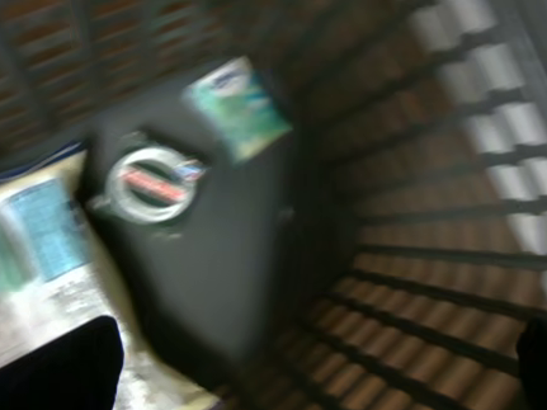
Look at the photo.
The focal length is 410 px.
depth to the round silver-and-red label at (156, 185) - 34.2 cm
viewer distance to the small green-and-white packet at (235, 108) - 37.2 cm
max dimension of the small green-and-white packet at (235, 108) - 8.1 cm
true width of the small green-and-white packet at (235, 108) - 5.6 cm
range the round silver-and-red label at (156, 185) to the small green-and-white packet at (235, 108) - 9.7 cm
